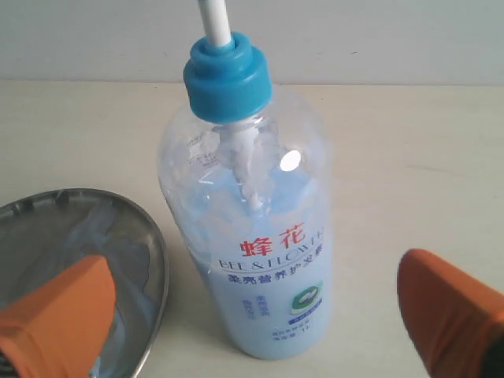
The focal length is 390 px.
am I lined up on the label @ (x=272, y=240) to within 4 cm Yes.
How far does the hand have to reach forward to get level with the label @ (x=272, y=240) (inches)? ~2.0 in.
